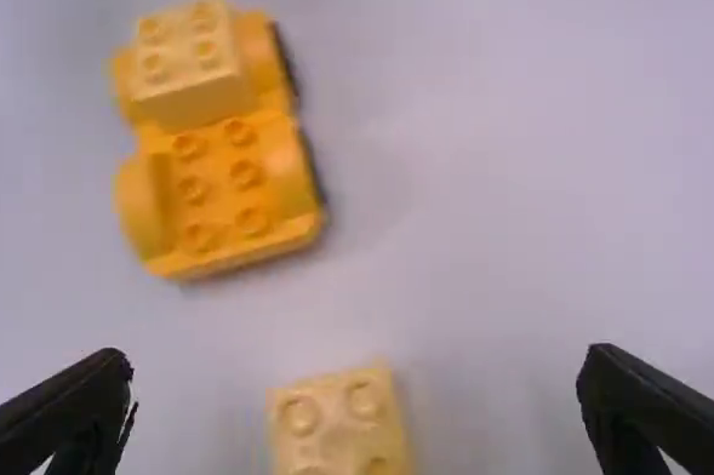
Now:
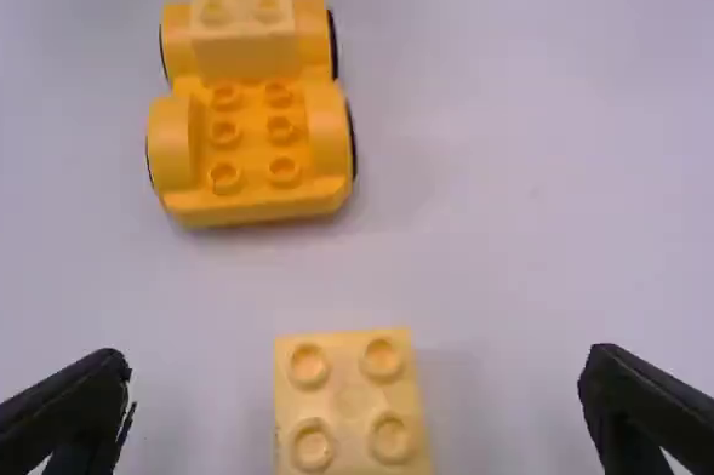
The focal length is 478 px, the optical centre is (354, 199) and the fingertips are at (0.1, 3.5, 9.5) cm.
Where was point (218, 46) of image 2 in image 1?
[166, 100]
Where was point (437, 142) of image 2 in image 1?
[409, 141]
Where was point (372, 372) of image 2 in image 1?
[357, 413]
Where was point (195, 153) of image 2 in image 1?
[164, 217]
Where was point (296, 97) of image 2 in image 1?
[254, 135]
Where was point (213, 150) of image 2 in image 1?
[183, 207]
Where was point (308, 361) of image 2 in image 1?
[298, 409]
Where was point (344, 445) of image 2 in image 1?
out of view
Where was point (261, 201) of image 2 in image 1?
[235, 253]
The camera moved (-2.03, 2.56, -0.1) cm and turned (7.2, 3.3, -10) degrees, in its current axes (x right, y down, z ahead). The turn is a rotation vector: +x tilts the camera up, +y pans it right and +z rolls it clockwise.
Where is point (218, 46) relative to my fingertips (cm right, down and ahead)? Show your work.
Same point in image 1: (166, 100)
Lens distortion: small
Corrected for the turn = (166, 100) rotated by (-7.2, -3.3, 10) degrees = (153, 126)
Parallax in y = 126 - 46 = 80 px
Pixels from centre = 126 - 199 = -73 px
Depth = (focal length × move down - pixels from centre × move ahead) / parallax = (478 × 2.56 - (-73) × (-0.1)) / 80 = (1223.68 - 7.3) / 80 = 1216.38 / 80 = 15.2 cm
Right of the camera = (x - centre x) × depth / focal length = (218 - 354) × 15.2 / 478 = -4.3 cm
Down from the camera = (y - centre y) × depth / focal length = (46 - 199) × 15.2 / 478 = -4.9 cm
From the fingertips = (right, down, depth) - fingertips = (-4.3, -4.9, 15.2) - (0.1, 3.5, 9.5) = (-4.4, -8.4, 5.7) cm
Would closing now pinch that exact spot? no
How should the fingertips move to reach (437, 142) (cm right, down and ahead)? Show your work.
Same point in image 1: (409, 141)
Lens distortion: small
Corrected for the turn = (409, 141) rotated by (-7.2, -3.3, 10) degrees = (385, 209)
Parallax in y = 209 - 142 = 67 px
Pixels from centre = 209 - 199 = 10 px
Depth = (focal length × move down - pixels from centre × move ahead) / parallax = (478 × 2.56 - 10 × (-0.1)) / 67 = (1223.68 - (-1)) / 67 = 1224.68 / 67 = 18.3 cm
Right of the camera = (x - centre x) × depth / focal length = (437 - 354) × 18.3 / 478 = 3.2 cm
Down from the camera = (y - centre y) × depth / focal length = (142 - 199) × 18.3 / 478 = -2.2 cm
From the fingertips = (right, down, depth) - fingertips = (3.2, -2.2, 18.3) - (0.1, 3.5, 9.5) = (3.1, -5.7, 8.8) cm
Would closing now pinch that exact spot? no
